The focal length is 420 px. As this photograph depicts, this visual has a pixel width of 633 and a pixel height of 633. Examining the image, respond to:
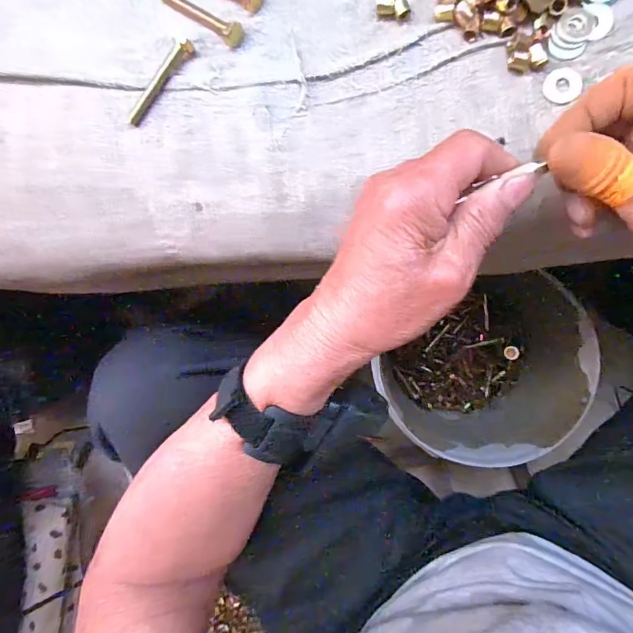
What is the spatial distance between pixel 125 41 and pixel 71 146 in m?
0.080

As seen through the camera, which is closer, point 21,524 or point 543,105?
point 543,105

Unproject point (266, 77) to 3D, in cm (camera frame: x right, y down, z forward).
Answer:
(-3.2, -15.5, 26.6)

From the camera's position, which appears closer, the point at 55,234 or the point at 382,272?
the point at 382,272

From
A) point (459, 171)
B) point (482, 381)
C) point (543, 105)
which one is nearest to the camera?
point (459, 171)

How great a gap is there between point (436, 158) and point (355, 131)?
3.56 inches

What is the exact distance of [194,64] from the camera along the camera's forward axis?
0.272 metres

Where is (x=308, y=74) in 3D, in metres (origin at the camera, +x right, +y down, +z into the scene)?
(-0.005, -0.155, 0.262)

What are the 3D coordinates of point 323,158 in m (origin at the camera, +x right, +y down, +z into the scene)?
(0.005, -0.099, 0.256)

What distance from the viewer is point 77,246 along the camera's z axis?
0.297 m

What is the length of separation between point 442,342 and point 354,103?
1.606 ft

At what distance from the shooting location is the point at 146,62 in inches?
10.89

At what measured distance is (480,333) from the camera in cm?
67.6

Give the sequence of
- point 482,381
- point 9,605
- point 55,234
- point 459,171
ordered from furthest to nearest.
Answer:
point 482,381
point 9,605
point 55,234
point 459,171

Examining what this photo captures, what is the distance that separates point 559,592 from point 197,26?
1.510 ft

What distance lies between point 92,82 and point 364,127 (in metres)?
0.185

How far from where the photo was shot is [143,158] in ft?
0.900

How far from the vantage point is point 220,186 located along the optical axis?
10.61 inches

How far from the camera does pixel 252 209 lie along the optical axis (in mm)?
271

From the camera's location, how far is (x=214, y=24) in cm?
26.8

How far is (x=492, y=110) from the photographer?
0.800ft

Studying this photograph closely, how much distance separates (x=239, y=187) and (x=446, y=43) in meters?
0.155
